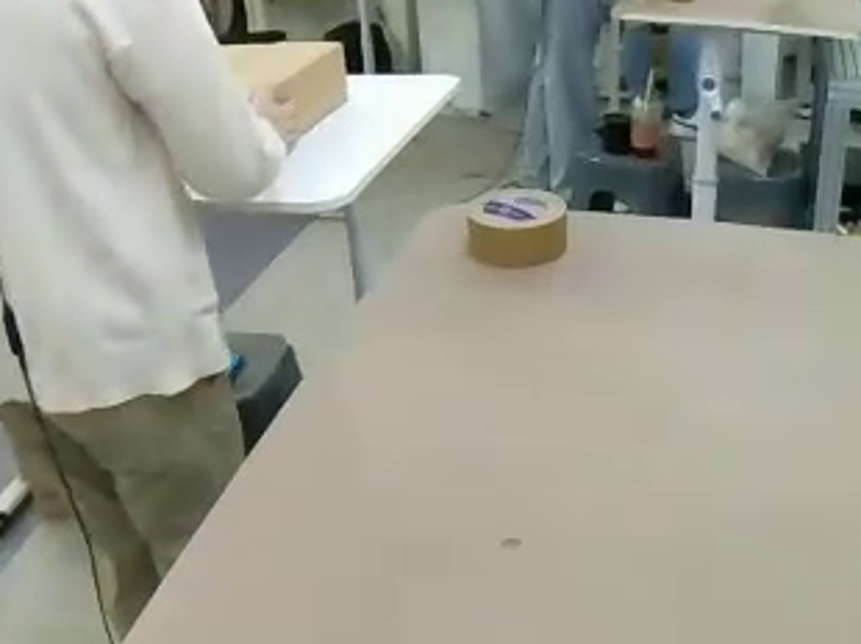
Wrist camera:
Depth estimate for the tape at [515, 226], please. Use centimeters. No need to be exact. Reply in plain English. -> The camera is 105cm from the tape at [515, 226].
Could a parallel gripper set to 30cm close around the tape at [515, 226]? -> yep
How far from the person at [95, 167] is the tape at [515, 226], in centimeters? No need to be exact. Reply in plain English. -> Close to 46cm.
